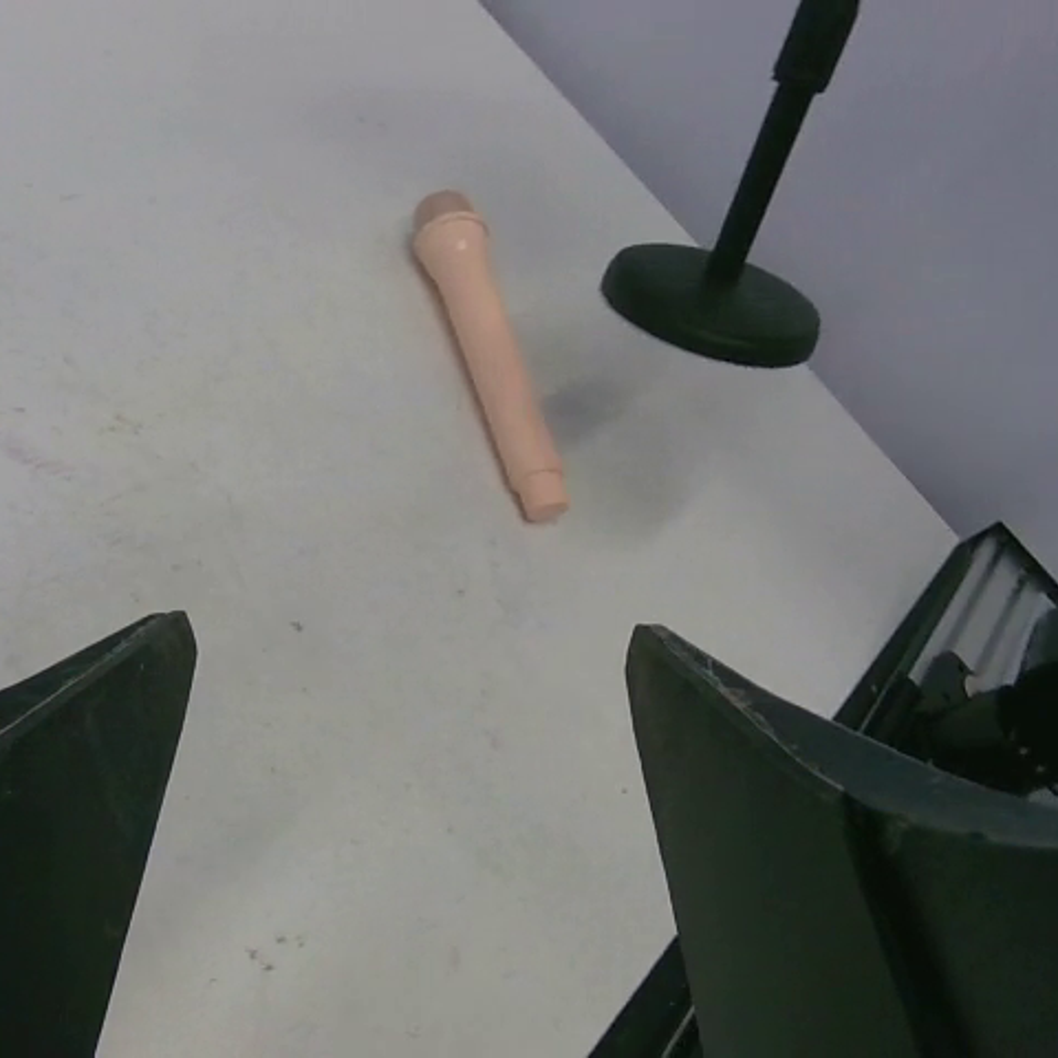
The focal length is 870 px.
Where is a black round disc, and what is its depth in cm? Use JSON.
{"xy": [754, 320], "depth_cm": 40.1}
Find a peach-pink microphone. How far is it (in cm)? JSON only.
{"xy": [450, 232], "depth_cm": 54.7}
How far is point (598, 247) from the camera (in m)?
0.699
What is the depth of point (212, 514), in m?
0.409
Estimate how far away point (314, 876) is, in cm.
34.6
